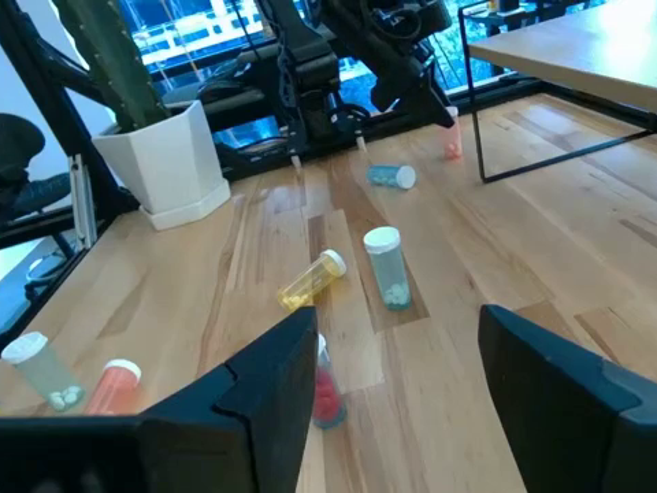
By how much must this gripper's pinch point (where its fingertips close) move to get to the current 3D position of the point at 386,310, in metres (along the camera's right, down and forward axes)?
(0.026, 0.031, 0.234)

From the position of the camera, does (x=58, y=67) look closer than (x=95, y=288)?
No

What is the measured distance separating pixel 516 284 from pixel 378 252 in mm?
108

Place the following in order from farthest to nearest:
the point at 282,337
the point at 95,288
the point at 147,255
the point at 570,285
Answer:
the point at 147,255 > the point at 95,288 > the point at 570,285 > the point at 282,337

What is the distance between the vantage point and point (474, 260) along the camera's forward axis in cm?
36.2

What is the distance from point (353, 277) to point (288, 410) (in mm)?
317

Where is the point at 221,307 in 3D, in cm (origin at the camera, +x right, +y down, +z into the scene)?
(-9.8, 5.6, 41.7)

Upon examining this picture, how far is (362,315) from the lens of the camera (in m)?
0.346

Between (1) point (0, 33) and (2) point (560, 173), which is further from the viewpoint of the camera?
(1) point (0, 33)

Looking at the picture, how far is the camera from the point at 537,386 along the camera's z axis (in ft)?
0.246

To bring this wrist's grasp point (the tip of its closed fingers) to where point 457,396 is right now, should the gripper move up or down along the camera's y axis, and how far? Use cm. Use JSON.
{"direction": "down", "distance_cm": 7.0}

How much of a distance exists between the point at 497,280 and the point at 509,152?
255mm

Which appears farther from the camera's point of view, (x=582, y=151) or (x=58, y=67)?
(x=58, y=67)

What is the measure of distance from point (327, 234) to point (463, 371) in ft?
0.798

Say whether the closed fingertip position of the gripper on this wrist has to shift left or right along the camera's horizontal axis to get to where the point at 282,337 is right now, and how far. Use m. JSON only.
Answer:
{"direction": "left", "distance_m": 0.028}

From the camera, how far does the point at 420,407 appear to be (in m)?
0.257

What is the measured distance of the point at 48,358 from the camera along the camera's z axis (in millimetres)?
344

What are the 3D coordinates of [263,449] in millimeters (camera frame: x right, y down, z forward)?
(-9, 30, 66)

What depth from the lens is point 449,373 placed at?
10.71 inches

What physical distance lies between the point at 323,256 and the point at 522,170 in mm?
252

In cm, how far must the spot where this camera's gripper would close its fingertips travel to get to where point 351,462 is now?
16.7

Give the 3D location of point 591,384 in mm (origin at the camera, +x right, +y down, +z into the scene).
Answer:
(40, 21, 63)

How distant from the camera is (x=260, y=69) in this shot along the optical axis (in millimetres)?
1028

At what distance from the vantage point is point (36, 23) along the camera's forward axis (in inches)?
25.39

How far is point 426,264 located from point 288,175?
352mm

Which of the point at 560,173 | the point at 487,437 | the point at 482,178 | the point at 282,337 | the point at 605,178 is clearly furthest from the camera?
the point at 482,178

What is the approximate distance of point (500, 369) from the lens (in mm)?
90
